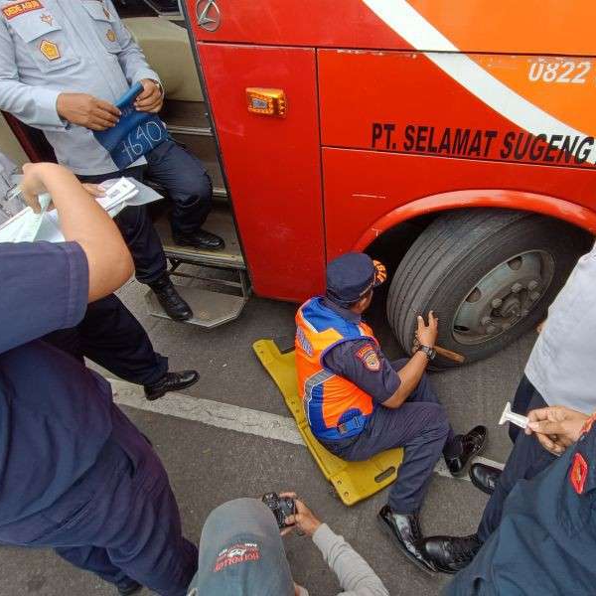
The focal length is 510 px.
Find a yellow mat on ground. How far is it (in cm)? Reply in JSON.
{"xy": [328, 463], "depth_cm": 210.7}
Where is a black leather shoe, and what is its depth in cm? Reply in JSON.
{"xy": [405, 535], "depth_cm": 188.0}
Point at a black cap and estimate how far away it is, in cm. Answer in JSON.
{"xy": [353, 277], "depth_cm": 177.0}
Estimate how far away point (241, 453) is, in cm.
220.1
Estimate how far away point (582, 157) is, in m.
1.679
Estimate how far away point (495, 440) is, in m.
2.236
